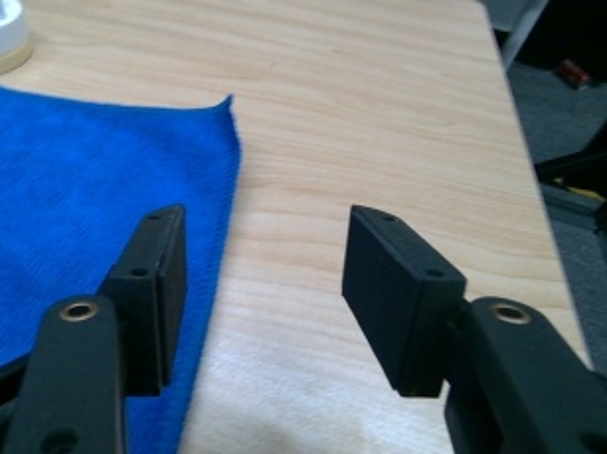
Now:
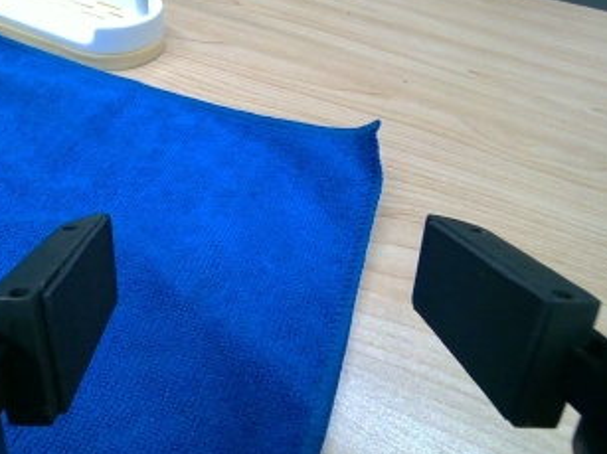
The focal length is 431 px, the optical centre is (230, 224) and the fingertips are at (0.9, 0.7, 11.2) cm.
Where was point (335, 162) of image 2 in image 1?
[199, 140]
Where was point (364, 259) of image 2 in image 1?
[228, 226]
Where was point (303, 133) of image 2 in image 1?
[168, 117]
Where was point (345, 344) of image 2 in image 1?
[210, 309]
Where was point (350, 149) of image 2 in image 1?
[212, 126]
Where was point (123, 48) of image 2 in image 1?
out of view
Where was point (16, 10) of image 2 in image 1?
out of view
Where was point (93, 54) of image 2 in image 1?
out of view
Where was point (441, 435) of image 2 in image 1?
[308, 376]
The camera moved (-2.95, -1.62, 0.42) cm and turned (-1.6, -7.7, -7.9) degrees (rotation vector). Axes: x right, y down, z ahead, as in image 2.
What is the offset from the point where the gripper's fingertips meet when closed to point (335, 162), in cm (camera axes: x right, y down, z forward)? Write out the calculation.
Match in image 1: (199, 140)
Lens distortion: small
Corrected for the turn = (199, 140) rotated by (1.6, 7.7, 7.9) degrees = (270, 128)
Disparity in x = 270 - 335 = -65 px
Pixels from centre = 270 - 230 = 40 px
Depth = (focal length × move right - pixels from centre × move ahead) / disparity = (431 × (-2.95) - 40 × 0.42) / (-65) = (-1271.45 - 16.8) / (-65) = -1288.25 / (-65) = 19.8 cm
Right of the camera = (x - centre x) × depth / focal length = (335 - 230) × 19.8 / 431 = 4.8 cm
Down from the camera = (y - centre y) × depth / focal length = (162 - 224) × 19.8 / 431 = -2.8 cm
Offset = (right, down, depth) - fingertips = (4.8, -2.8, 19.8) - (0.9, 0.7, 11.2) = (3.9, -3.5, 8.6) cm
If I closed now, would that point be between the fingertips? no
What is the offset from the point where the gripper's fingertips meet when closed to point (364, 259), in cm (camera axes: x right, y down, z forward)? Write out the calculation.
Match in image 1: (228, 226)
Lens distortion: small
Corrected for the turn = (228, 226) rotated by (1.6, 7.7, 7.9) degrees = (287, 218)
Disparity in x = 287 - 364 = -77 px
Pixels from centre = 287 - 230 = 57 px
Depth = (focal length × move right - pixels from centre × move ahead) / disparity = (431 × (-2.95) - 57 × 0.42) / (-77) = (-1271.45 - 23.94) / (-77) = -1295.39 / (-77) = 16.8 cm
Right of the camera = (x - centre x) × depth / focal length = (364 - 230) × 16.8 / 431 = 5.2 cm
Down from the camera = (y - centre y) × depth / focal length = (259 - 224) × 16.8 / 431 = 1.4 cm
Offset = (right, down, depth) - fingertips = (5.2, 1.4, 16.8) - (0.9, 0.7, 11.2) = (4.3, 0.7, 5.6) cm
If I closed now, would that point be between the fingertips? no
